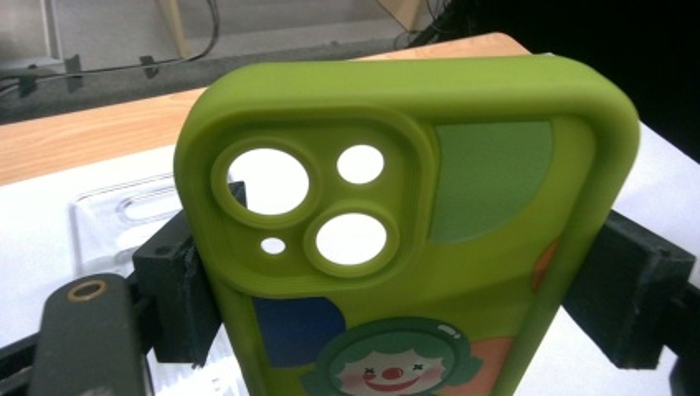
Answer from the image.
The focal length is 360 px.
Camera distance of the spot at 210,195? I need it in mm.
It's about 65 millimetres away.
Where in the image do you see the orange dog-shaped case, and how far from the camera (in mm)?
I can't answer that: there isn't an orange dog-shaped case in the photo.
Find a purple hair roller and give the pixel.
No purple hair roller in view, so I can't say.
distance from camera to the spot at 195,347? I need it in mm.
76 millimetres from the camera.
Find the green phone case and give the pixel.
413,240
